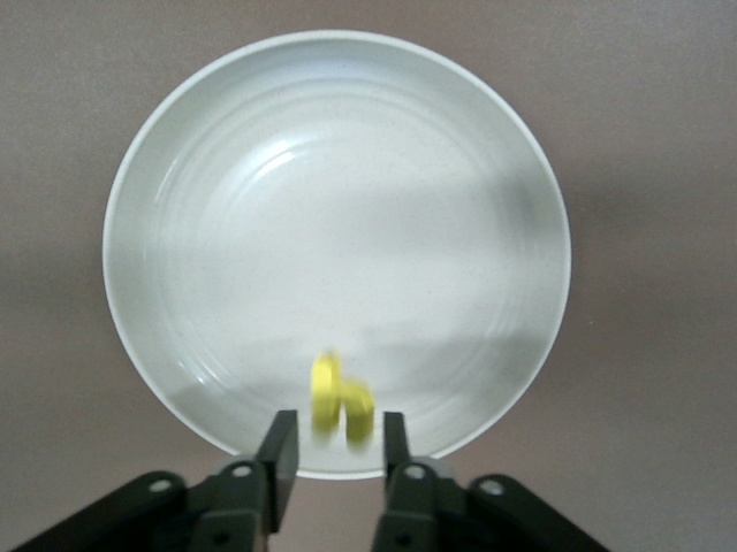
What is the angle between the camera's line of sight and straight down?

16°

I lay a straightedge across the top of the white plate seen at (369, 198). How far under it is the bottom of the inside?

2 cm

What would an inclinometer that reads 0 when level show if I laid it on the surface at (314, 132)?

9°

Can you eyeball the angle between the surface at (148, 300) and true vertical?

54°

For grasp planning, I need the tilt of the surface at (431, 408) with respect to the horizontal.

26°

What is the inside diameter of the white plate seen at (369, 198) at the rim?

19 cm

